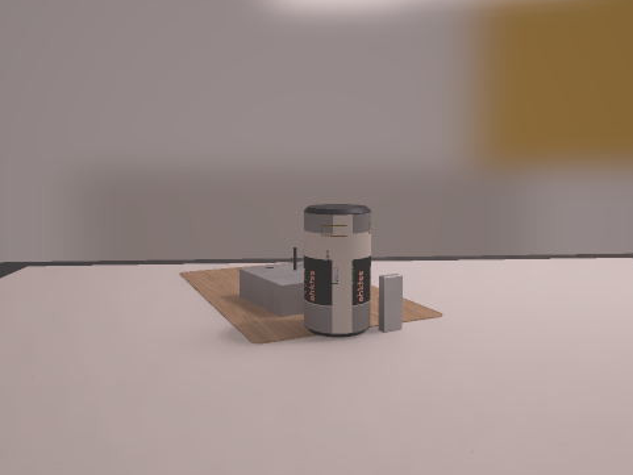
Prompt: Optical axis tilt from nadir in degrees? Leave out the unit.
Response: 82

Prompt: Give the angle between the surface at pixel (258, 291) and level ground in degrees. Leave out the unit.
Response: 90

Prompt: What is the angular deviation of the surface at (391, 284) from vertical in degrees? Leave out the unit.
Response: 0

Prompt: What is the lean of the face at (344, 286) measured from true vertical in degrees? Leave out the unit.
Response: 0

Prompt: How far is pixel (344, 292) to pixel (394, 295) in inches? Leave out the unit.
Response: 2

